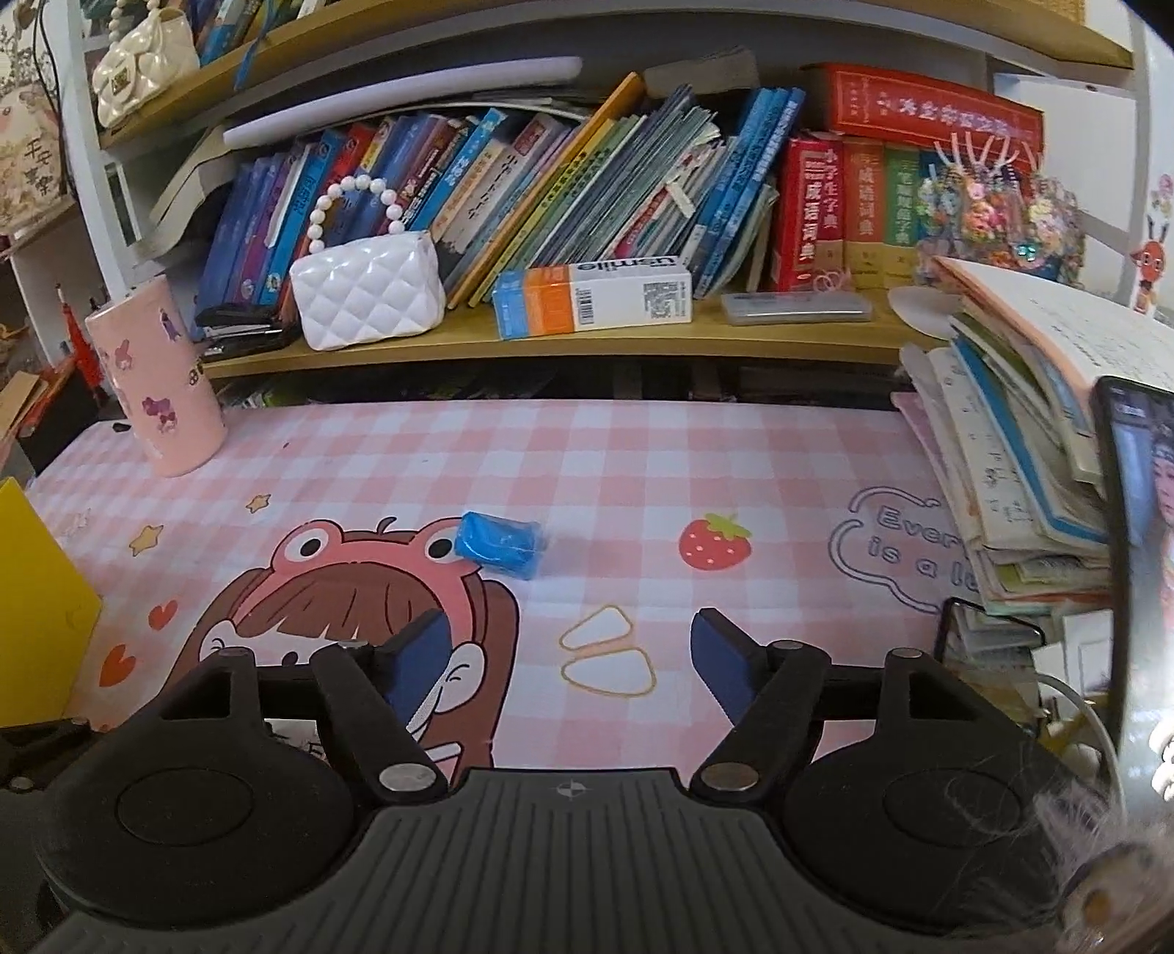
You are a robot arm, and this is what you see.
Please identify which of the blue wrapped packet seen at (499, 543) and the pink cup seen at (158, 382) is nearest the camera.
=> The blue wrapped packet
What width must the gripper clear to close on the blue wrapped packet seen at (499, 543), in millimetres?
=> 25 millimetres
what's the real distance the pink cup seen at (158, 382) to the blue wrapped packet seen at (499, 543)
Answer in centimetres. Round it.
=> 33 centimetres
